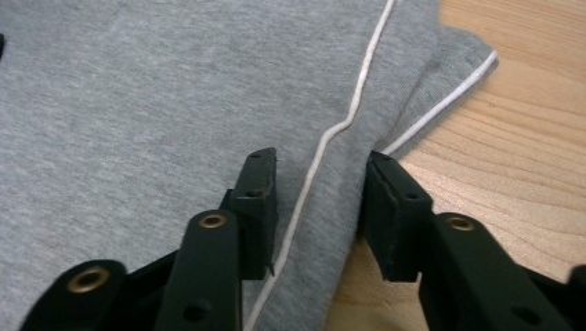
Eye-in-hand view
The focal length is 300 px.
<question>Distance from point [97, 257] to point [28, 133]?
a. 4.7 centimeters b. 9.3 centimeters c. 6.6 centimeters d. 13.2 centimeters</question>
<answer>c</answer>
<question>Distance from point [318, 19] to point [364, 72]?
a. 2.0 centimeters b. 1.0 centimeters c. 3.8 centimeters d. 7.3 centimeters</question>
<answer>c</answer>
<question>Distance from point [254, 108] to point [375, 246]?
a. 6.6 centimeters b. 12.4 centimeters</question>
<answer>a</answer>
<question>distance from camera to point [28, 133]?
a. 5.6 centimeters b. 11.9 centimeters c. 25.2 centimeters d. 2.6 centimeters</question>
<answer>b</answer>
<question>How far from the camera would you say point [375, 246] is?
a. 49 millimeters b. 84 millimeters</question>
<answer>b</answer>
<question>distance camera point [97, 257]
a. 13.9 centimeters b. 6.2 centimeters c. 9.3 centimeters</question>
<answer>c</answer>
